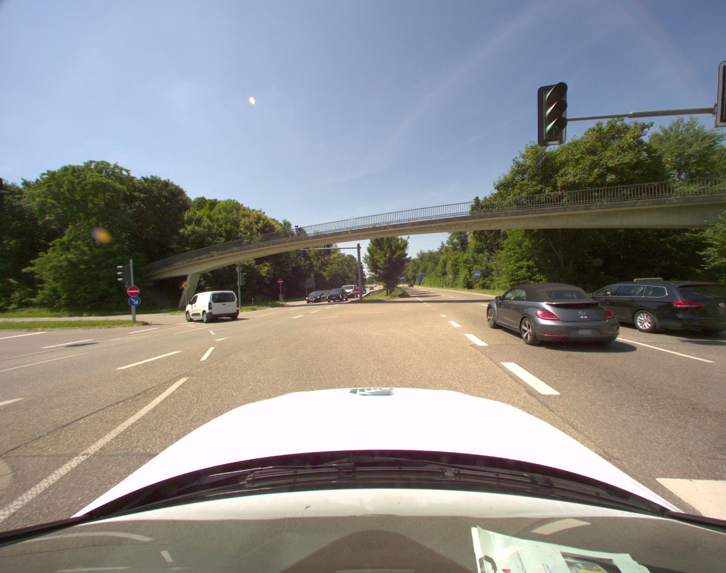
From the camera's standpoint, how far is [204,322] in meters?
16.8

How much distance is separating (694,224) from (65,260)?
5480 cm

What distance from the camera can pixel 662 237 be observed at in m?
24.5

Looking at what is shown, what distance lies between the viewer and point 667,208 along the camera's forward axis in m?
16.0

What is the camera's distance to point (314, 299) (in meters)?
33.0

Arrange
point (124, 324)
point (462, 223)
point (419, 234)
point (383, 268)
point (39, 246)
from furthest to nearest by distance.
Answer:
point (39, 246)
point (383, 268)
point (419, 234)
point (462, 223)
point (124, 324)

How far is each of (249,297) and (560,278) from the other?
38.2 meters

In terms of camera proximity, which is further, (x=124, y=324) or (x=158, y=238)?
(x=158, y=238)

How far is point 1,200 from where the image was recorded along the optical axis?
10.5 m

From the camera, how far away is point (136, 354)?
7468 mm

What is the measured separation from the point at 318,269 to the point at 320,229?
4610 cm

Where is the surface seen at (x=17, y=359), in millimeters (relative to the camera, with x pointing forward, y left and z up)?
(8251, 10656, -2240)

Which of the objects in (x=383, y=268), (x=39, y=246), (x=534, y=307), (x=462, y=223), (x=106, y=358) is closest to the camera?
(x=534, y=307)

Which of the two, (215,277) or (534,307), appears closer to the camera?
(534,307)

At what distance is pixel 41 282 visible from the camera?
3768 centimetres

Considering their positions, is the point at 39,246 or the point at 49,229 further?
the point at 39,246

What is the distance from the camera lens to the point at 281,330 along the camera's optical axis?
33.1ft

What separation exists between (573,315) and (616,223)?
16441 mm

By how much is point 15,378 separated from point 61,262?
3652 centimetres

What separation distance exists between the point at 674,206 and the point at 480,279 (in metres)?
24.6

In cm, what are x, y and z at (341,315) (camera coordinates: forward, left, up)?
(1462, 141, -163)

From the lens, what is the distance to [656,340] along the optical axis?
672 centimetres

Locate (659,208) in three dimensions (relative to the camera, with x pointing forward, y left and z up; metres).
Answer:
(16.10, -17.28, 4.51)
